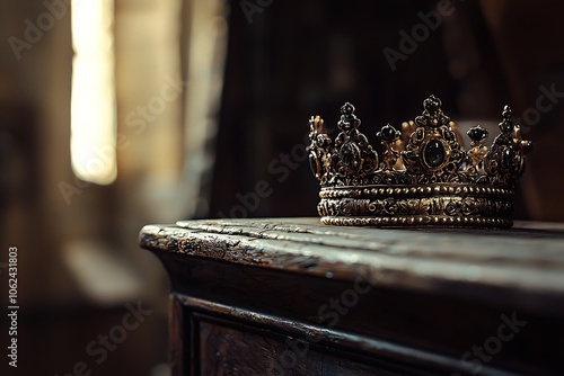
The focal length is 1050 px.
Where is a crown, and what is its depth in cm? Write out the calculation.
Location: (416, 172)
Edge pixels: (313, 170), (520, 172)
Size in the image = sqrt((520 - 313)**2 + (172 - 170)**2) = 207 px
Real size ~ 18.8 cm
Depth = focal length * real size / size in the image = 1050 * 18.8 / 207 = 95.4 cm
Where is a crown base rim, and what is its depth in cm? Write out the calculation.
Location: (420, 222)
Edge pixels: (320, 220), (512, 222)
Size in the image = sqrt((512 - 320)**2 + (222 - 220)**2) = 192 px
Real size ~ 16.9 cm
Depth = focal length * real size / size in the image = 1050 * 16.9 / 192 = 92.4 cm
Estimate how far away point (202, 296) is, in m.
0.931
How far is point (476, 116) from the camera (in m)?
1.281
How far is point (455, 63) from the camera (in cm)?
134.1
